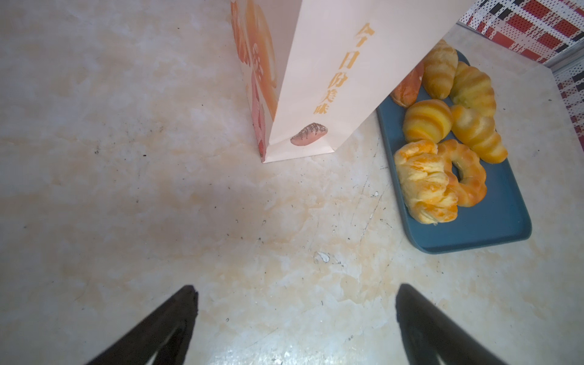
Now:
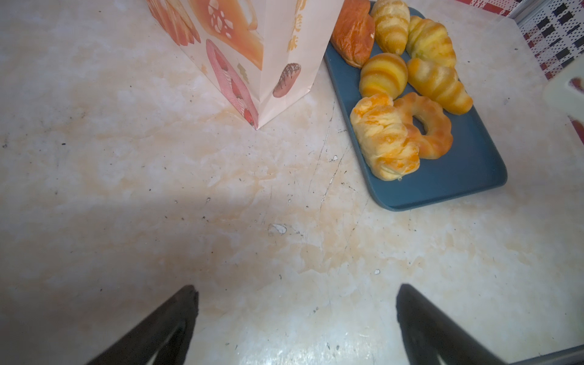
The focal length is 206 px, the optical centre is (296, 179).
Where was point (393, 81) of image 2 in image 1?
[439, 129]
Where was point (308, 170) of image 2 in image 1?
[352, 203]
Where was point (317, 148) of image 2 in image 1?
[361, 182]
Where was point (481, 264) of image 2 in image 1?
[499, 313]
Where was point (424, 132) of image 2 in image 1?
[460, 179]
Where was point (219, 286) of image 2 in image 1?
[269, 305]
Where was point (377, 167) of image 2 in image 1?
[415, 209]
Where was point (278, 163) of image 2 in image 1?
[326, 193]
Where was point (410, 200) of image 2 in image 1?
[440, 243]
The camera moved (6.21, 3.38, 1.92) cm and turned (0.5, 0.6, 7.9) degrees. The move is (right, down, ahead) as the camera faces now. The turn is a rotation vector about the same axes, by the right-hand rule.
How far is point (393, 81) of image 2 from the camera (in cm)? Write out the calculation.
In image 1: (439, 129)
Lens distortion: small, but non-square pixels can throw off triangulation
Estimated depth ≈ 29.3 cm
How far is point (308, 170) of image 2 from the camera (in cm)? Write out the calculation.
In image 1: (352, 203)
Lens distortion: small
With the camera's turn undone = (352, 203) rotated by (-0.5, -0.6, -7.9) degrees = (353, 197)
Disparity in x = 353 − 308 = 45 px
Pixels from centre = 353 − 296 = 57 px
Depth = (focal length × move right − pixels from centre × move ahead) / disparity = (206 × 6.21 − 57 × 1.92) / 45 = (1279.26 − 109.44) / 45 = 1169.82 / 45 = 26.0 cm
